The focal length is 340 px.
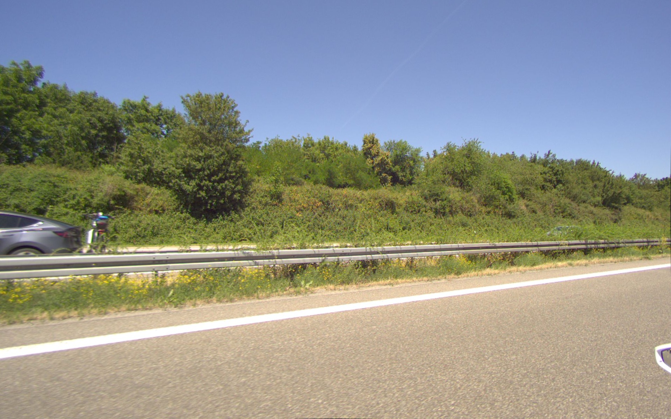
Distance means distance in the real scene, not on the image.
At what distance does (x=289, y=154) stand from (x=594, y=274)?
114 feet

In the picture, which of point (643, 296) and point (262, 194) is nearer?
point (643, 296)

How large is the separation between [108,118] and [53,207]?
17.5m

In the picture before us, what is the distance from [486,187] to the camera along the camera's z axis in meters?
46.9

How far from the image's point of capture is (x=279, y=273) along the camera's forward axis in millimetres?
7779

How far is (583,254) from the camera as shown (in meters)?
13.0

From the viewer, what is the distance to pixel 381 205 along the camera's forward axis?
39237 mm

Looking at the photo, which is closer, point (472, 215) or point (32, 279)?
point (32, 279)

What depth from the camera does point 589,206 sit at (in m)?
60.4

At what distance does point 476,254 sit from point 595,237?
6750 millimetres

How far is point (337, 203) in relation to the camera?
3597cm

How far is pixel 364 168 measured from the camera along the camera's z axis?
45.8m

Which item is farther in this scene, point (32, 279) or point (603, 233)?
point (603, 233)

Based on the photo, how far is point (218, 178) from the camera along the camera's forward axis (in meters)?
28.9

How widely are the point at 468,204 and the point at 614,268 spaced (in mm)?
35836

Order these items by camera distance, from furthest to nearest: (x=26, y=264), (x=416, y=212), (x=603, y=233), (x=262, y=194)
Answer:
(x=416, y=212), (x=262, y=194), (x=603, y=233), (x=26, y=264)

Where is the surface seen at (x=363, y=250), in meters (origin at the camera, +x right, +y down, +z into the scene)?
(0.63, 0.92, 8.67)

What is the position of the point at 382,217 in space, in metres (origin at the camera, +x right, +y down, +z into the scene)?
(4.65, 0.54, 36.25)

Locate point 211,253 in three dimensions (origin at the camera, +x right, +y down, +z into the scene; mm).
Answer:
(-2491, 784, 6768)

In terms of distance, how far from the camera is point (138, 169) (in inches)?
1150

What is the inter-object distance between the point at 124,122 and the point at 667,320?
45.4 metres

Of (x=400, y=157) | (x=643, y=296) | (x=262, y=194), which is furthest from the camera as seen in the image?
(x=400, y=157)

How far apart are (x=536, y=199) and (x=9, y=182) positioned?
62.9 m
